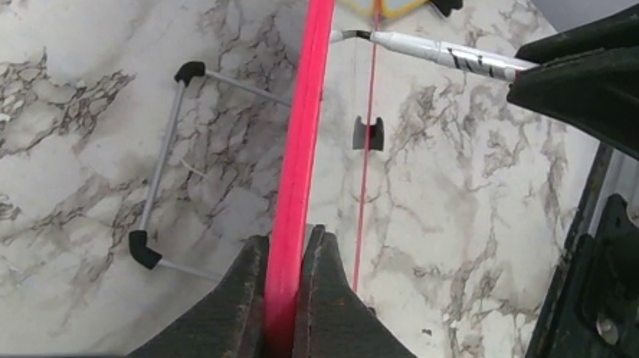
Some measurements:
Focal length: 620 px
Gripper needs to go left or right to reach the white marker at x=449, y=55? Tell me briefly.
I'd say right.
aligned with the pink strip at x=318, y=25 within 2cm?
no
